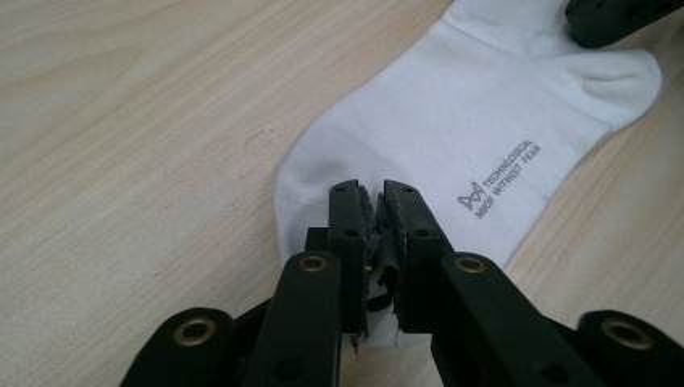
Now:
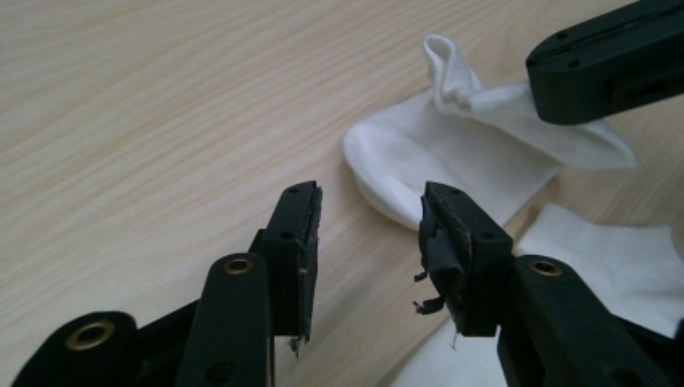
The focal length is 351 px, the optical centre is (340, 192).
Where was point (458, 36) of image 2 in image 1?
out of view
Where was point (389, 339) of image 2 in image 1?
[316, 99]
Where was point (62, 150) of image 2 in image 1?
out of view
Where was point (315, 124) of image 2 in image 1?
out of view
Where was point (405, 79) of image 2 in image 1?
out of view
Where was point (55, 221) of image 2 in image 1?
out of view
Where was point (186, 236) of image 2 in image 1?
[112, 17]
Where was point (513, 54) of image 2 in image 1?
out of view
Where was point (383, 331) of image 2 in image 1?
[310, 93]
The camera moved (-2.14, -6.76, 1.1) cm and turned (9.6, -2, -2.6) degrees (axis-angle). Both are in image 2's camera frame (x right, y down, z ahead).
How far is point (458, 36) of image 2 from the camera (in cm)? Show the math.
Match in image 1: out of view, so can't triangulate
Estimated depth ≈ 23.9 cm
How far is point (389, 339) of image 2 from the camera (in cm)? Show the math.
Match in image 1: (316, 99)
Lens distortion: small
Without the rotation = (316, 99) rotated by (-9.6, 2, 2.6) degrees = (332, 159)
Shift in y = 159 − 339 = -180 px
Pixels from centre = 159 − 192 = -33 px
Depth = (focal length × move down − pixels from centre × move ahead) ÷ shift = (351 × (-6.76) − (-33) × 1.1) ÷ (-180) = (-2372.76 − (-36.3)) ÷ (-180) = -2336.46 ÷ (-180) = 13.0 cm
